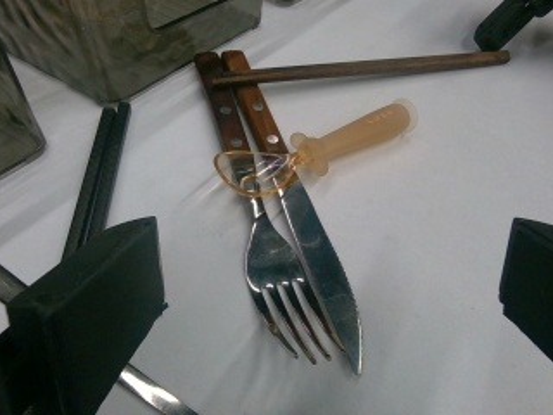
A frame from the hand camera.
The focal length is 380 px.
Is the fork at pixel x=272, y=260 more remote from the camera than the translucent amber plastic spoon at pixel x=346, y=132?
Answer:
No
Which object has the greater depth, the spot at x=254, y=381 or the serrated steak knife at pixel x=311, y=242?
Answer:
serrated steak knife at pixel x=311, y=242
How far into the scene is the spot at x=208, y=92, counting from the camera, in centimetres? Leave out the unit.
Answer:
21.7
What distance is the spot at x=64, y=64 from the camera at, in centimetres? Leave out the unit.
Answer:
20.6
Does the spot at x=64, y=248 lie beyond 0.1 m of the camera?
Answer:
Yes
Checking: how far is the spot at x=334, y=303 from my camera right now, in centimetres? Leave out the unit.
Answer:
14.7
